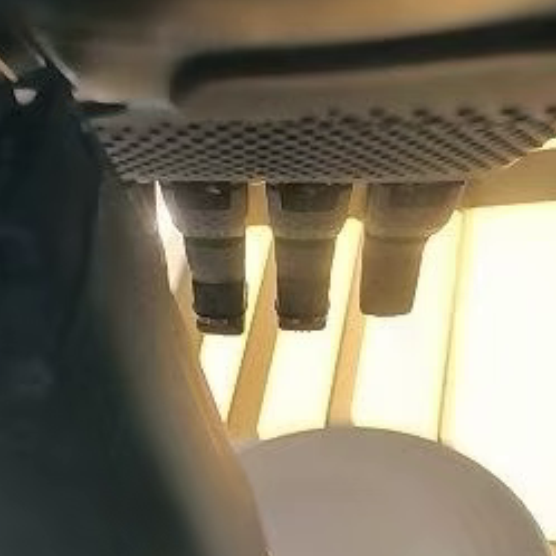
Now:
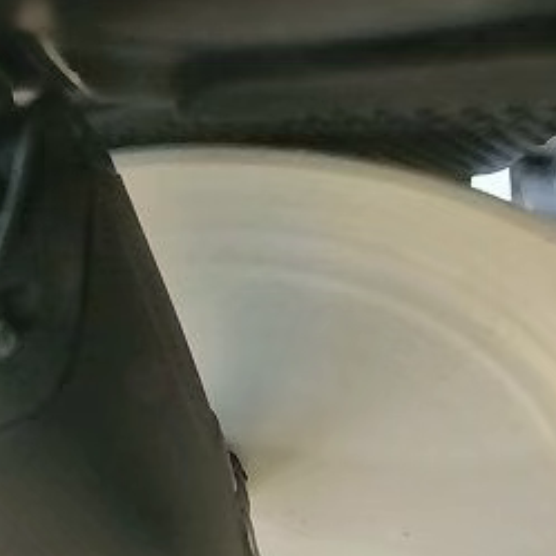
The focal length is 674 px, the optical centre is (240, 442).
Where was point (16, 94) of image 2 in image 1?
on the gripper
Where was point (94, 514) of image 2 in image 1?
on the gripper
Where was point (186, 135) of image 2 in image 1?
on the gripper
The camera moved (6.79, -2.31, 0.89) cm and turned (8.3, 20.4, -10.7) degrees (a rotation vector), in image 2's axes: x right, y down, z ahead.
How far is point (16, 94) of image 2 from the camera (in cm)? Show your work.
In image 1: it moves with the camera, so can't triangulate
Depth ≈ 4.9 cm
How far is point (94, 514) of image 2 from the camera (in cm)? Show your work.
In image 1: it moves with the camera, so can't triangulate
Depth ≈ 6.3 cm
